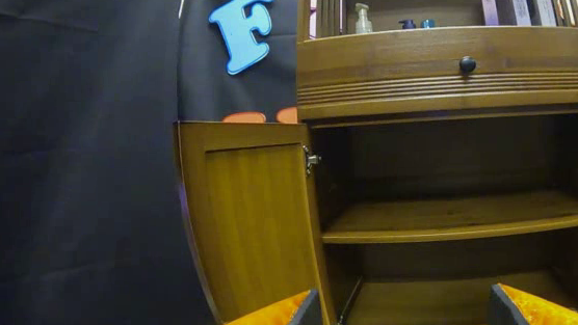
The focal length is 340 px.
Which is more close to camera, pixel (232, 154) or pixel (421, 26)?
pixel (232, 154)
How distant is pixel (463, 204) from pixel (291, 118) (centimeters)? Digits only.
58.7
What is the depth value of pixel (463, 204) (centimeters)? Digits only.
64.0
